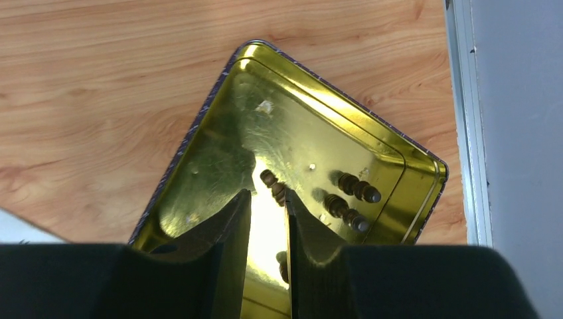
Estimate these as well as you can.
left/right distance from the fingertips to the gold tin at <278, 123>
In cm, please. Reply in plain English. Close to 0.6 cm to the right.
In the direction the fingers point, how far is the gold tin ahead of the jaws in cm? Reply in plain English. 8.6 cm in the pointing direction.
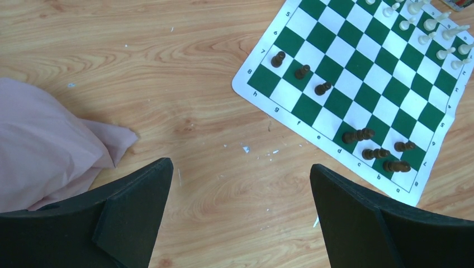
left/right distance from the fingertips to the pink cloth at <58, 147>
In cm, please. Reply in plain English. Close to 15.6 cm to the left.
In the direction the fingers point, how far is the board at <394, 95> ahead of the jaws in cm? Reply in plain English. 22.0 cm in the pointing direction.
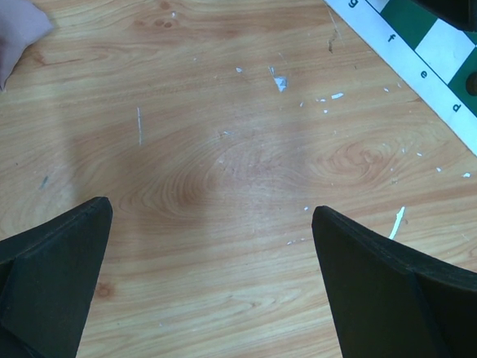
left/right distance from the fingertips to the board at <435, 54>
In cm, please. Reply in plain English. Close to 15.7 cm to the right.
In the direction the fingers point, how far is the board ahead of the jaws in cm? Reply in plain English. 14.2 cm in the pointing direction.
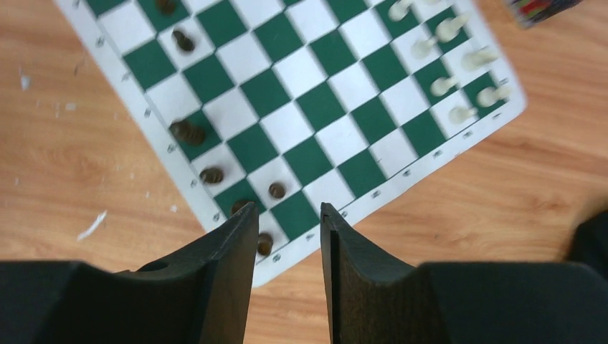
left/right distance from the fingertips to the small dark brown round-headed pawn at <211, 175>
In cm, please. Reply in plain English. Close to 7.4 cm to the left.
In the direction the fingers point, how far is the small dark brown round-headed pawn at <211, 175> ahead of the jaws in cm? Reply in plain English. 9.4 cm in the pointing direction.
